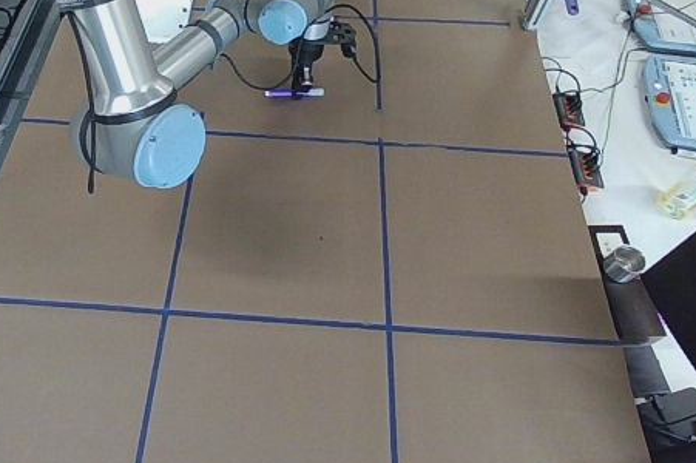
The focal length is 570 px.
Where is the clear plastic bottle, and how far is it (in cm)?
(679, 201), 121.2 cm
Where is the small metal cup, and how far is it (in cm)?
(625, 264), 108.9 cm
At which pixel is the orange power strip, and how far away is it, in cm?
(570, 108), 137.9 cm
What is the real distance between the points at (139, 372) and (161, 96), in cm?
50.6
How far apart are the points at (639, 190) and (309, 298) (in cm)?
82.7
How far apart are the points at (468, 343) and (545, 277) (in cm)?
20.6
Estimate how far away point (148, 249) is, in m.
1.093
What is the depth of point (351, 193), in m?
1.164
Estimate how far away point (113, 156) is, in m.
0.771
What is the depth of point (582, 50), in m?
1.543
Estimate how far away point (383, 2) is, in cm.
150.2
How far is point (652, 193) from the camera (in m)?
1.289
